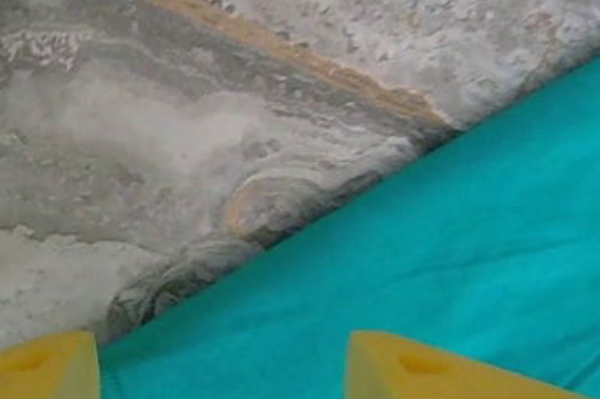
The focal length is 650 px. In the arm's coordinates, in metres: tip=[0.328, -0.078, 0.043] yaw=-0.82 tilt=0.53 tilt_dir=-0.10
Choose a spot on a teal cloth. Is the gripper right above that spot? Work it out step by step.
Teal cloth: at (556, 247)
Where the gripper would land: (160, 303)
Error right in the image ≈ 0.094 m
Error up in the image ≈ 0.000 m
Image right, in the arm's axes = (cos(yaw), sin(yaw)) = (cos(-0.82), sin(-0.82)) = (0.682, -0.731)
Image up, in the arm's axes = (-sin(yaw), cos(yaw)) = (0.731, 0.682)
Move = error right × image right + error up × image up = 0.094 × (0.682, -0.731) + 0.000 × (0.731, 0.682) = (0.064, -0.069) m
Goal = tip + move = (0.328, -0.078) + (0.064, -0.069) = (0.392, -0.147) m
Distance to move = √(0.064² + (-0.069)²) = 0.094 m
Lined up (within 0.02 m)? 0.094 ≥ 0.02, so no
